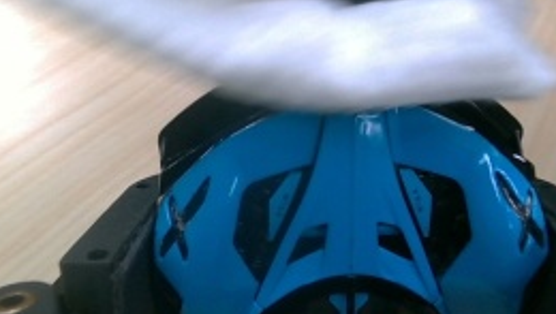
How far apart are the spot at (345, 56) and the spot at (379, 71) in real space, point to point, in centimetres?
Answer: 0.5 cm
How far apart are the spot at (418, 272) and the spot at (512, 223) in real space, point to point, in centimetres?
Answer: 1.7 cm
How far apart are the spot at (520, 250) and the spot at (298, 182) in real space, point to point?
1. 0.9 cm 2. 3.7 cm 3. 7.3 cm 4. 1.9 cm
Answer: 2. 3.7 cm
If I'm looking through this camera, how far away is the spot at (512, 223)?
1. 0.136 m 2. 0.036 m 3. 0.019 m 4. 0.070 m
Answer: 4. 0.070 m
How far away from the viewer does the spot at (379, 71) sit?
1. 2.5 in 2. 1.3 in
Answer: 1. 2.5 in
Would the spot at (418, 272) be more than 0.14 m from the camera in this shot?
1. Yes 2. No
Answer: 2. No
